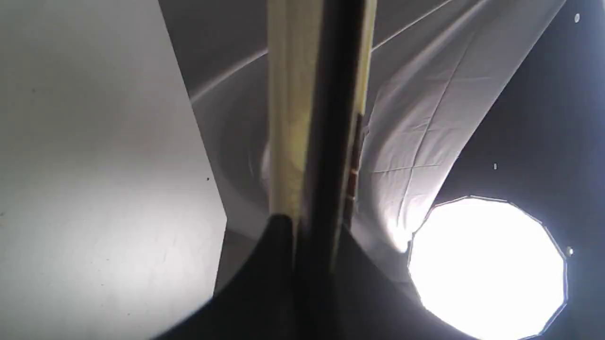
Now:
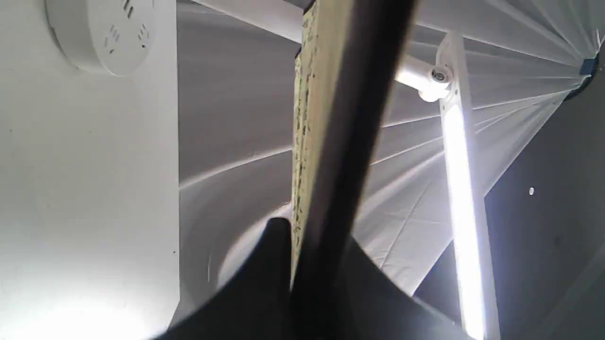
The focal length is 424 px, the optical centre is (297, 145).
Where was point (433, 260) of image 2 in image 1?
[481, 117]
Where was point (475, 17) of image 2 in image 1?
out of view
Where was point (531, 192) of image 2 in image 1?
[577, 19]
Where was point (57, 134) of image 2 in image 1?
out of view
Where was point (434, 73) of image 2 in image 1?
out of view
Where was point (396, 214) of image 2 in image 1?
[438, 78]
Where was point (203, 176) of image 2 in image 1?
[222, 78]
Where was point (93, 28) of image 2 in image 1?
out of view
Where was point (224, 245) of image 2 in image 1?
[260, 143]
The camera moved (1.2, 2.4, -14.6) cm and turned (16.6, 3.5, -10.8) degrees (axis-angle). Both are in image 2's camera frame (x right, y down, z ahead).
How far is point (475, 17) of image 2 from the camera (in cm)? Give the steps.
Match in image 1: out of view, so can't triangulate
Depth: about 133.3 cm
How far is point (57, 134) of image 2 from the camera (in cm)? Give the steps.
Match in image 1: out of view, so can't triangulate
Depth: about 35.8 cm
